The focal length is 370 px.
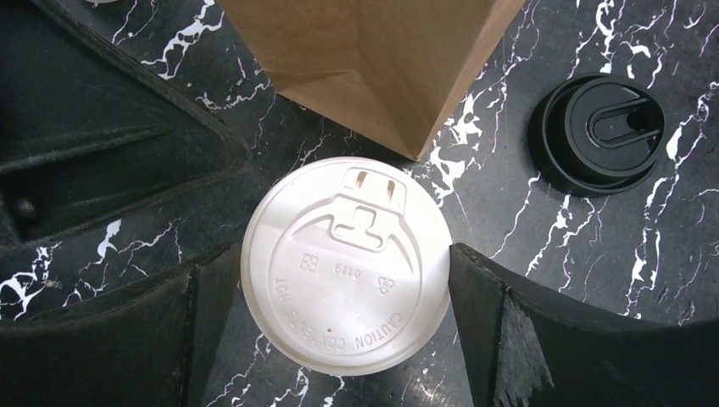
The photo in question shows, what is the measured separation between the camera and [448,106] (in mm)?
158

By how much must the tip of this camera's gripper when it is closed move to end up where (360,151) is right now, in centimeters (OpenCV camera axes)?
(0.8, -5.9, 12.3)

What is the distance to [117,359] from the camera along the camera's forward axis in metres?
0.073

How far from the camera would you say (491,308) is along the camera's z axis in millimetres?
101

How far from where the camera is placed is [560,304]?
0.275 feet

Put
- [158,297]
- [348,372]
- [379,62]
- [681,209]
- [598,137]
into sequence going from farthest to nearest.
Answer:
[681,209] > [598,137] > [379,62] > [348,372] > [158,297]

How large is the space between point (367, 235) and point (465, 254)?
37mm

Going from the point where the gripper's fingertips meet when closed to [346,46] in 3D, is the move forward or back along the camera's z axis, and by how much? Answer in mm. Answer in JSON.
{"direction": "forward", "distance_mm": 40}

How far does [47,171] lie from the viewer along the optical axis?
106mm

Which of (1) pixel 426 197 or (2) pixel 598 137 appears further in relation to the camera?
(2) pixel 598 137

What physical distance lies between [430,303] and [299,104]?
0.611 feet

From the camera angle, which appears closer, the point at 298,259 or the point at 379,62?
the point at 298,259

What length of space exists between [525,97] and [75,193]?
283 mm

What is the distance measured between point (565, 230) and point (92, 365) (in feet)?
0.935

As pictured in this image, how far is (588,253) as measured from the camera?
0.878 ft

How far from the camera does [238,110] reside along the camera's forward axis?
0.274m

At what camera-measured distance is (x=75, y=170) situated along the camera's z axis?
11.0cm

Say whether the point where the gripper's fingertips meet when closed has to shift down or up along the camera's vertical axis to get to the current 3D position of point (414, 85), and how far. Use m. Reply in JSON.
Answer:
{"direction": "up", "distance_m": 0.070}

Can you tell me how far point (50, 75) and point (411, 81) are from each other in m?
0.122

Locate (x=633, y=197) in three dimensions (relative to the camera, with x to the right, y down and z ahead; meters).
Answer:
(0.205, -0.008, 0.273)

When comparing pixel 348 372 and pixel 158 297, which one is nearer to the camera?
pixel 158 297

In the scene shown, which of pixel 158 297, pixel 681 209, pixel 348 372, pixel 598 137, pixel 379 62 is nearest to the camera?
pixel 158 297

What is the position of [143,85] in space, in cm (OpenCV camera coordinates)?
(-6.7, -3.8, 11.3)

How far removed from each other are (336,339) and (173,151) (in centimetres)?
8.9

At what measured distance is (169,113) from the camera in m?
0.122

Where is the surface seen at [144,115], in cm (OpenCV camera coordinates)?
(-6.9, -2.9, 11.7)

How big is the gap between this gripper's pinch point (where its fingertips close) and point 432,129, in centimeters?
7.9
